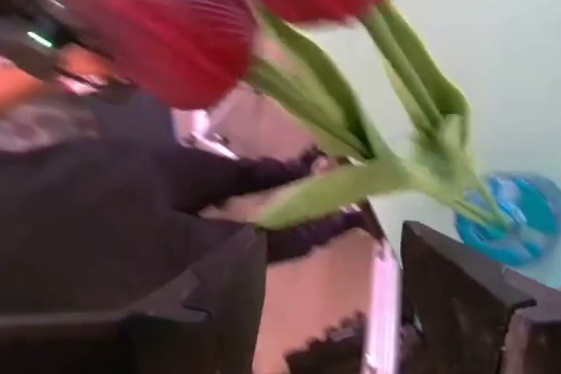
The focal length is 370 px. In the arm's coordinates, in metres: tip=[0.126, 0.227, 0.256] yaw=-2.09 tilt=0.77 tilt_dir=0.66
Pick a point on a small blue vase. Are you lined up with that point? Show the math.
Small blue vase: at (531, 201)
Spot straight below the gripper: (522, 177)
Gap right in the image ≈ 0.011 m
Gap up in the image ≈ -0.015 m
Image right, in the arm's axes = (cos(yaw), sin(yaw)) = (cos(-2.09), sin(-2.09)) = (-0.496, -0.868)
Image up, in the arm's axes = (-sin(yaw), cos(yaw)) = (0.868, -0.496)
Move = gap right · image right + gap up · image up = 0.011 · (-0.496, -0.868) + (-0.015) · (0.868, -0.496) = (-0.018, -0.002) m
Goal = tip + move = (0.126, 0.227) + (-0.018, -0.002) = (0.108, 0.225) m
Length of the move = √((-0.018)² + (-0.002)²) = 0.018 m
Lined up (within 0.02 m)? 0.018 < 0.02, so yes
